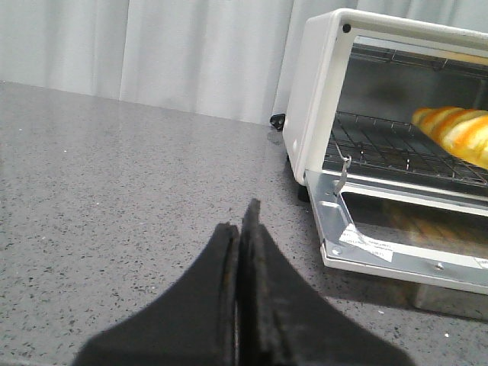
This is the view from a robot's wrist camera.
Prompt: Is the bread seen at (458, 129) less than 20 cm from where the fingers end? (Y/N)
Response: N

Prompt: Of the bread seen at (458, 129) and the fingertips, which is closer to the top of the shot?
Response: the bread seen at (458, 129)

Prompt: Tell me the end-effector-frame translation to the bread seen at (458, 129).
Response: 22.9 cm right, 3.0 cm down, 28.7 cm forward

